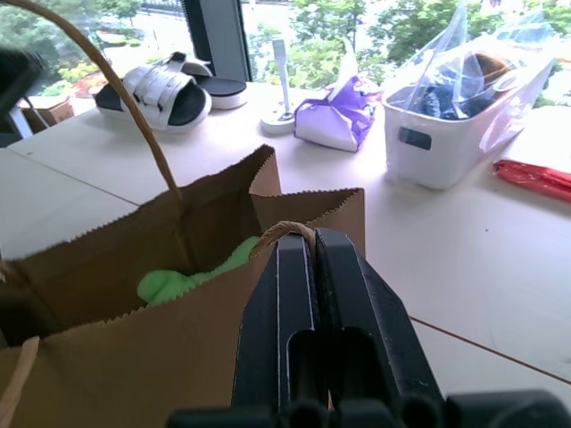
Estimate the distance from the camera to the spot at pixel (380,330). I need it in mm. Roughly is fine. 61
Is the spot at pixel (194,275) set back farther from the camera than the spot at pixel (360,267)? yes
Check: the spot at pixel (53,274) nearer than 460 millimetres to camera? yes
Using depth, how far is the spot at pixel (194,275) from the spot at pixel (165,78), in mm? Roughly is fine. 422
